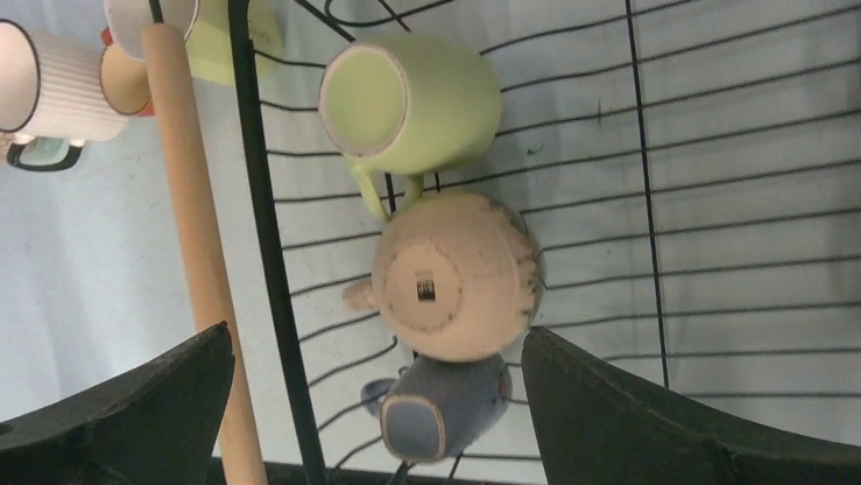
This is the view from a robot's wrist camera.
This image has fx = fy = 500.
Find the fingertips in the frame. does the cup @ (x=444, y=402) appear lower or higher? lower
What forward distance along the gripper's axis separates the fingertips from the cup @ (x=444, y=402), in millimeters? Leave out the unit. 44
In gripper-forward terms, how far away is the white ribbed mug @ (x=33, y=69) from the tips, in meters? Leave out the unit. 0.326
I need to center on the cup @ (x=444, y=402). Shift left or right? right
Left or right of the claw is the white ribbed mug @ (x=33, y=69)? left
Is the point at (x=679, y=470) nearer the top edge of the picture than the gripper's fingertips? no
